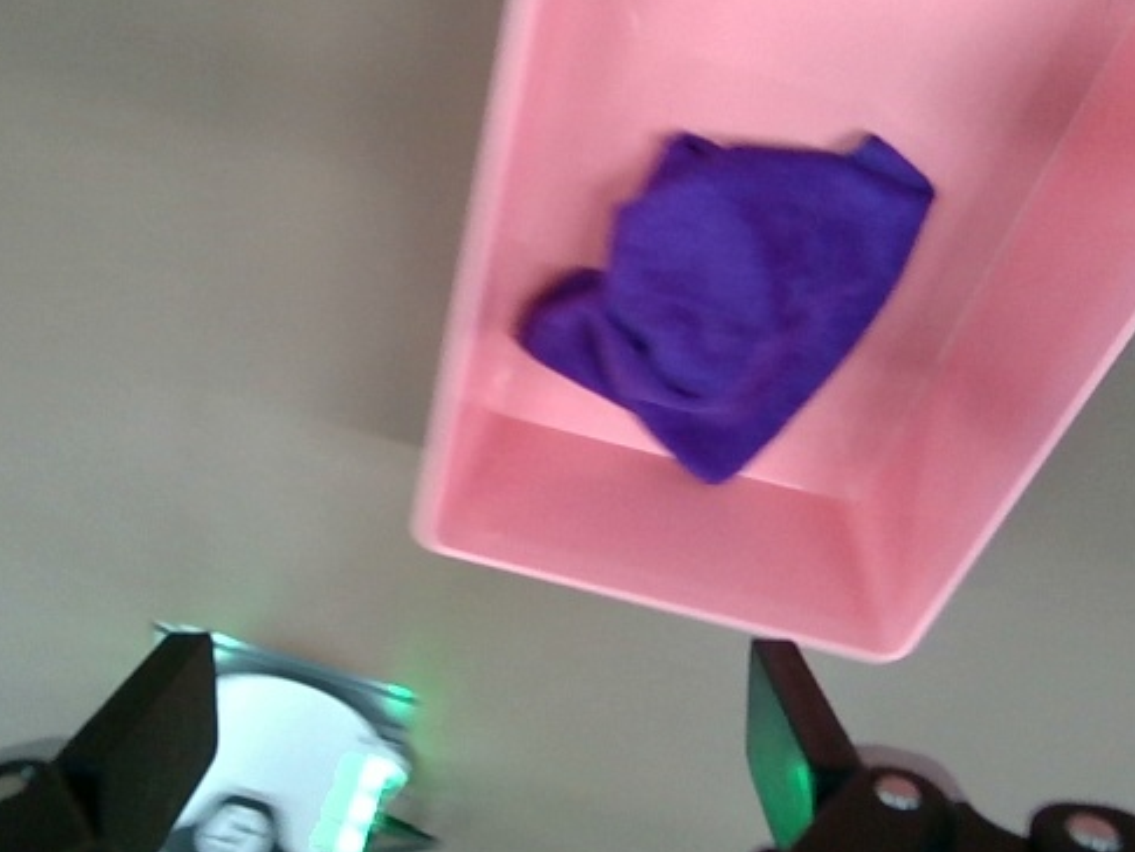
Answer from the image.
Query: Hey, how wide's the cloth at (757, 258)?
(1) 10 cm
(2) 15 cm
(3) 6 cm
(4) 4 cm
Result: 2
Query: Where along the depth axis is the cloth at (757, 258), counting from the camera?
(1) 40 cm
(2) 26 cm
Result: 1
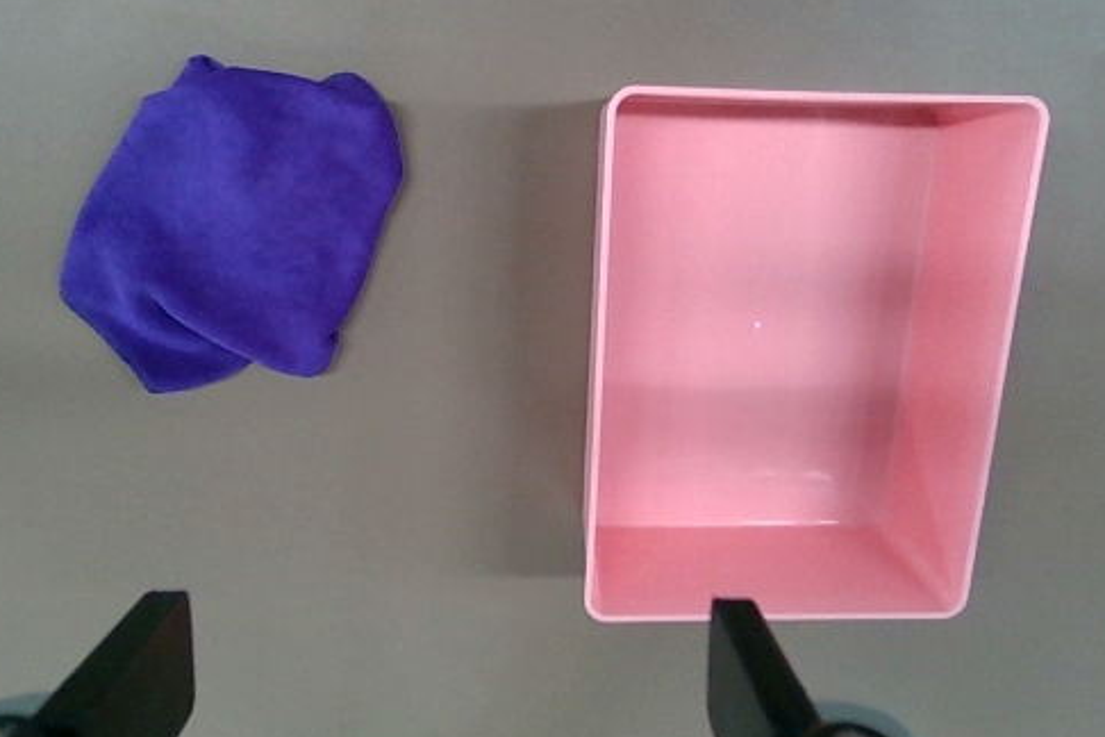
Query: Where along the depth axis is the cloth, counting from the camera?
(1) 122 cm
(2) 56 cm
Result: 2
